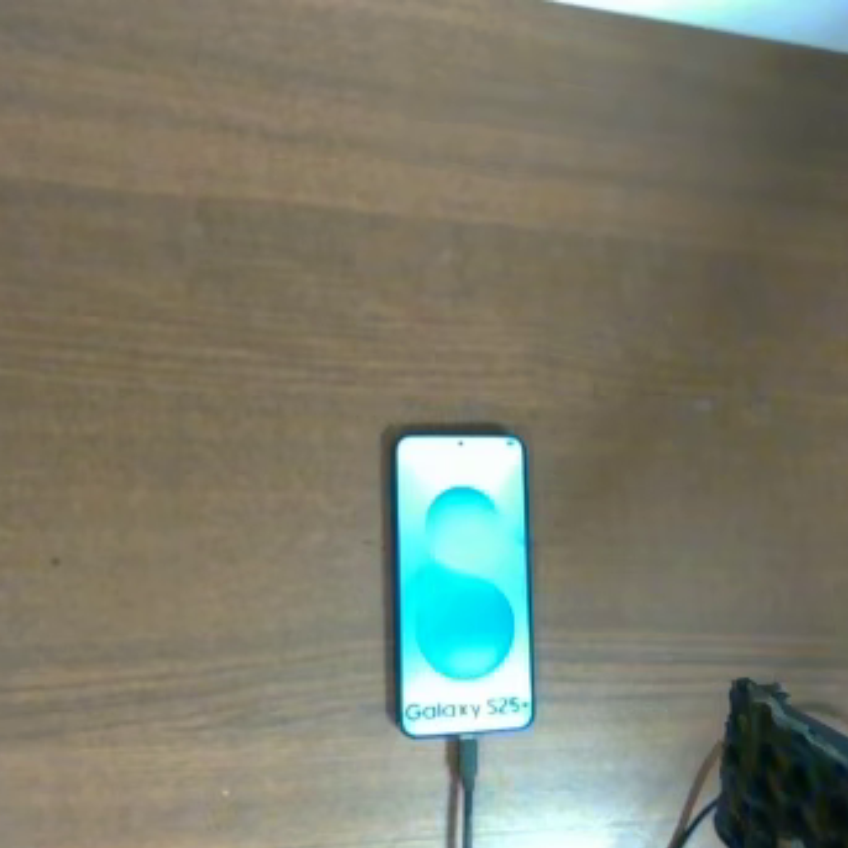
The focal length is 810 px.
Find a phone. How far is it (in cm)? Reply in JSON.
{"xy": [463, 542], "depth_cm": 42.9}
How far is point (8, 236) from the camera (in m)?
0.40
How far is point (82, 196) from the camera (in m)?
0.41
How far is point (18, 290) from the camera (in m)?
0.40
